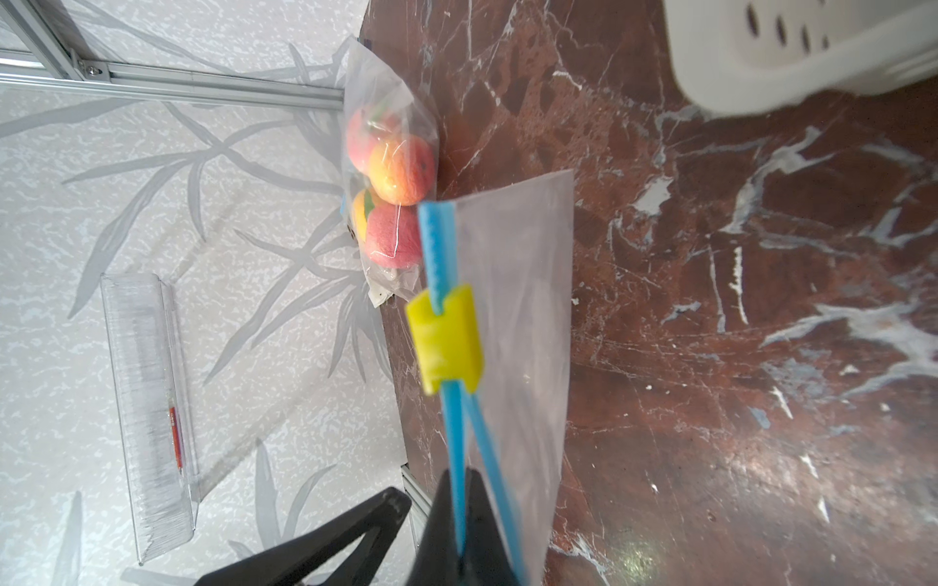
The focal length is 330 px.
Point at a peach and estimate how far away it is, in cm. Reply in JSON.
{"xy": [402, 165], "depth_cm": 31.7}
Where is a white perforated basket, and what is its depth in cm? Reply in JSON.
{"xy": [842, 33], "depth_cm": 11.0}
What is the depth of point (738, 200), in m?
0.142
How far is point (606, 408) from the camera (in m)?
0.218
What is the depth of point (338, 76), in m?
0.631
